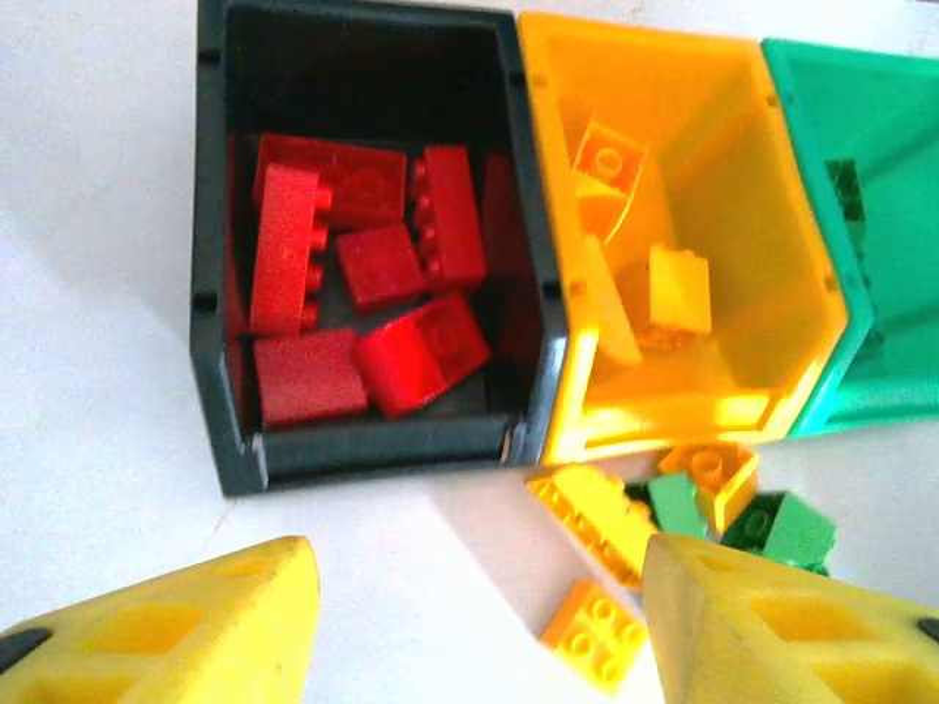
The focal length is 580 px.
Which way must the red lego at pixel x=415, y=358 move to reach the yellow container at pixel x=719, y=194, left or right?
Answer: right
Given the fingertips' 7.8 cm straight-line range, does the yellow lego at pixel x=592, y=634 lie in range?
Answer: No
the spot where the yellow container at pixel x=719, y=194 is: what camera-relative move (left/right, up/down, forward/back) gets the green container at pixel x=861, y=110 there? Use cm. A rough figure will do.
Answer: left: 9; down: 5; back: 3
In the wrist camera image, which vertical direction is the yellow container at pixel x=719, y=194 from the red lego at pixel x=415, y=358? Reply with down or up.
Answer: up
